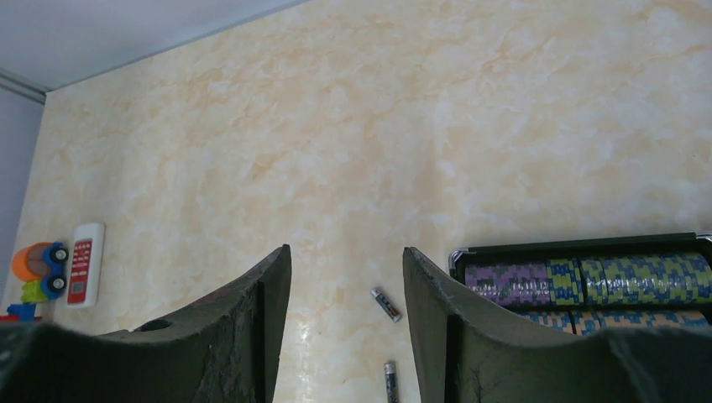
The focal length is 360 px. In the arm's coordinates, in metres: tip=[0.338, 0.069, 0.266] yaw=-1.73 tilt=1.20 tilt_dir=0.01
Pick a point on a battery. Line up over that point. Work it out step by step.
Battery: at (381, 300)
Spot straight below the gripper: (444, 291)
Offset right in the image ≈ -0.066 m
Offset up in the image ≈ -0.008 m
Image right, in the arm's axes = (cos(yaw), sin(yaw)) = (cos(-1.73), sin(-1.73)) = (-0.159, -0.987)
Image up, in the arm's axes = (-sin(yaw), cos(yaw)) = (0.987, -0.159)
Move = offset right × image right + offset up × image up = -0.066 × (-0.159, -0.987) + (-0.008) × (0.987, -0.159) = (0.003, 0.066) m
Goal = tip + move = (0.338, 0.069) + (0.003, 0.066) = (0.341, 0.135) m
Length of the move = √(0.003² + 0.066²) = 0.066 m
Lined up to begin with (within 0.02 m)? 0.066 ≥ 0.02, so no
